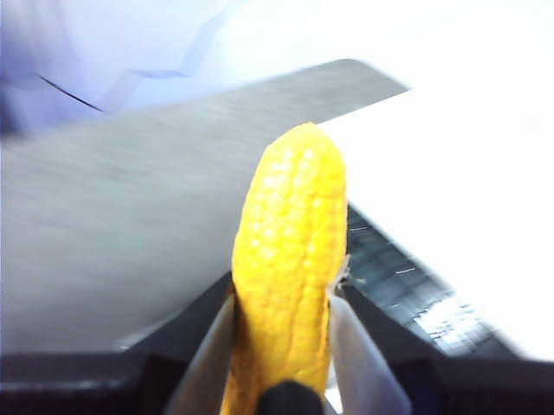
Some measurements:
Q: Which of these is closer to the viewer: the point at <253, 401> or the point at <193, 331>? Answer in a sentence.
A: The point at <193, 331> is nearer.
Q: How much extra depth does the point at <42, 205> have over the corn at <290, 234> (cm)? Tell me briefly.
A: About 40.9 centimeters.
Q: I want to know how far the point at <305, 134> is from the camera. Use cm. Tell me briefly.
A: 12.0 centimeters, roughly.
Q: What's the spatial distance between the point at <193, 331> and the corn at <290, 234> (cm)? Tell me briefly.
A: Roughly 3.8 centimeters.
